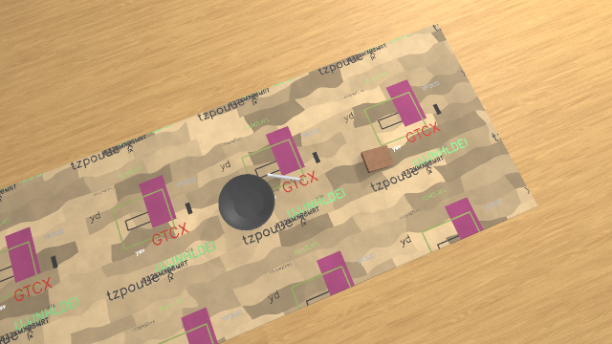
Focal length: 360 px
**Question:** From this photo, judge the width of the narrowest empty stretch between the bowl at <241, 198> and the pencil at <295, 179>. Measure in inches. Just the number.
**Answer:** 1.2

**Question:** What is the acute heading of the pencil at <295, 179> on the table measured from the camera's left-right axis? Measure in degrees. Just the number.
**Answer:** 8

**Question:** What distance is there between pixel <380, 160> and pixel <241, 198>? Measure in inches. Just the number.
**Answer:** 15.4

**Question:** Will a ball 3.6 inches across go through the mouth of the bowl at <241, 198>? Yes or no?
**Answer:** yes

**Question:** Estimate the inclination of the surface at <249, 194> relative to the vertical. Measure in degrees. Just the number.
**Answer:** 90

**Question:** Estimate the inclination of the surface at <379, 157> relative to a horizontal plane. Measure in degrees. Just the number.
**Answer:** 15

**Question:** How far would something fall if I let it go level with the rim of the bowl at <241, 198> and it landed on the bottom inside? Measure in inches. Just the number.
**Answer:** 1.2

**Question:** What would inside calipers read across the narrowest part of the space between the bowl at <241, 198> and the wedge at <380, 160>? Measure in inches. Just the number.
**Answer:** 10.3

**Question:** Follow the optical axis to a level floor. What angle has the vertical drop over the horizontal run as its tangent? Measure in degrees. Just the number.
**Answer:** 78

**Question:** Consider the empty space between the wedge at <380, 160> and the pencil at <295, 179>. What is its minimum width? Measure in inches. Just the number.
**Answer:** 6.7

